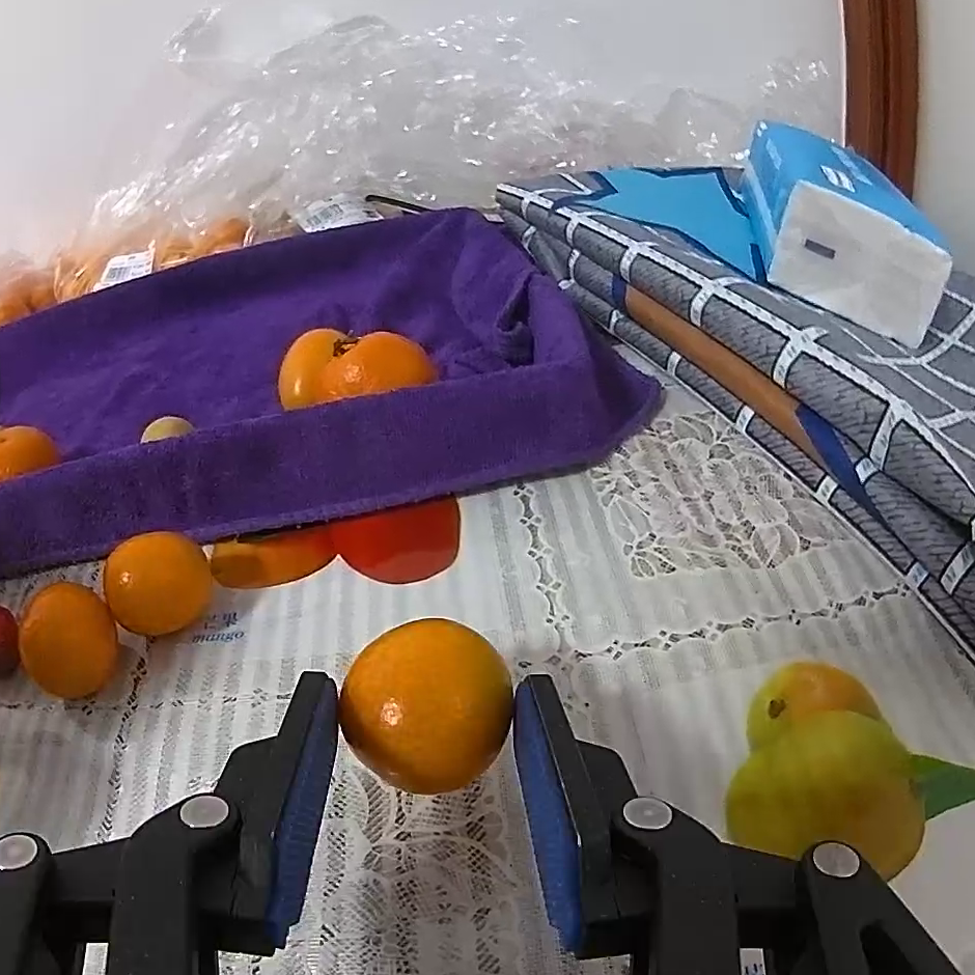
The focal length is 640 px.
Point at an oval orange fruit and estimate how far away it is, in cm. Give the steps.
Pixel: (427, 692)
Opposite edges: (374, 770), (481, 637)
Span in pixels = √((481 - 374)² + (770 - 637)²) = 171 px
Real span ≈ 3.2 cm
Depth = focal length · real span / span in pixels = 640 · 3.2 / 171 = 12.0 cm
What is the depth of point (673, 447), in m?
0.217
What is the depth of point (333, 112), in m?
0.398
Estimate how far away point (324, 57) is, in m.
0.388
